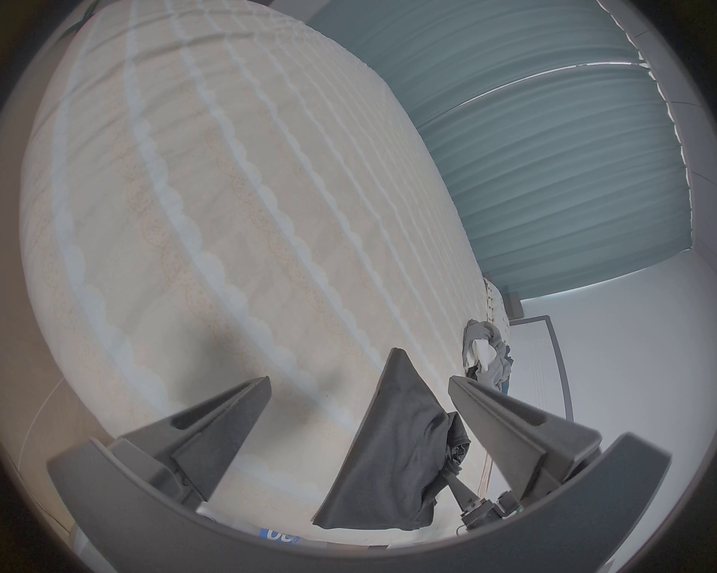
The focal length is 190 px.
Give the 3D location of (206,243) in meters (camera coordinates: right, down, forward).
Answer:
(-0.105, -0.030, 0.112)

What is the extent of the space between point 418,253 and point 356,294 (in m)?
0.223

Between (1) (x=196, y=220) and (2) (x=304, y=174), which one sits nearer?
(1) (x=196, y=220)

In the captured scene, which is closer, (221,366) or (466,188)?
(221,366)

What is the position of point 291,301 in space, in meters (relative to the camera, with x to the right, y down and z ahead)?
(-0.055, 0.012, 0.155)

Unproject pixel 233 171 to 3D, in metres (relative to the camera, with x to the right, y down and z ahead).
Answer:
(-0.106, -0.099, 0.133)

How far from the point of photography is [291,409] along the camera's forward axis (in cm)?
12.9

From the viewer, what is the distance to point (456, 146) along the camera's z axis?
3.746 feet

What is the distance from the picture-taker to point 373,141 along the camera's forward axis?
1.195 ft

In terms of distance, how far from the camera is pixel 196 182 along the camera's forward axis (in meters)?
0.109

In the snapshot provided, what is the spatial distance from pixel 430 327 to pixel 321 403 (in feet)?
0.858

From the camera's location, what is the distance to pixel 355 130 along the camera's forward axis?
31.5 cm

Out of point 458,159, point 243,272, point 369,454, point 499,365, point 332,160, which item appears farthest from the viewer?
point 458,159

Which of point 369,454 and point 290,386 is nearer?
point 290,386

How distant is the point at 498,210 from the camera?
123.3cm

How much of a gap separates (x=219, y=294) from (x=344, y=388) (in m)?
0.136

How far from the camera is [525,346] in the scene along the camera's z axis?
1063 mm

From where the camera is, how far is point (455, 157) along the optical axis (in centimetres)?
118.9

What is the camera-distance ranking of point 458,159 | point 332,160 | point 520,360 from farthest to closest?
point 458,159 > point 520,360 > point 332,160

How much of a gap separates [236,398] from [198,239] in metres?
0.107

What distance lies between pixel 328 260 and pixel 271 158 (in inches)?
4.84

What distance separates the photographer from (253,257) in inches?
5.42

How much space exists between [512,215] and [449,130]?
799 mm
